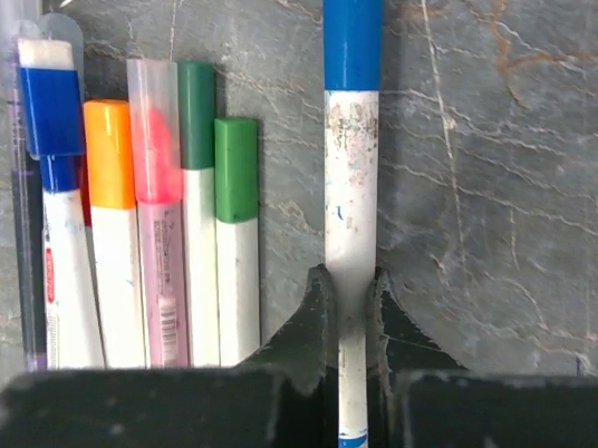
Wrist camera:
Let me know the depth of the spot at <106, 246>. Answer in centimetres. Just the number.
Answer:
15.1
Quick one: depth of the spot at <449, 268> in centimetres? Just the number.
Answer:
14.9
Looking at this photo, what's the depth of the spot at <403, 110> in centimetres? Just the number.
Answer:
13.9
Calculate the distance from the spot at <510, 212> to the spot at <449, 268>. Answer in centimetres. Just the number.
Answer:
2.6
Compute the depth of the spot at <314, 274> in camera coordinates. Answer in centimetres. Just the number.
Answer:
13.8
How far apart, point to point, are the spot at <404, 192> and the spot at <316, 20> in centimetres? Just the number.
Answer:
5.6
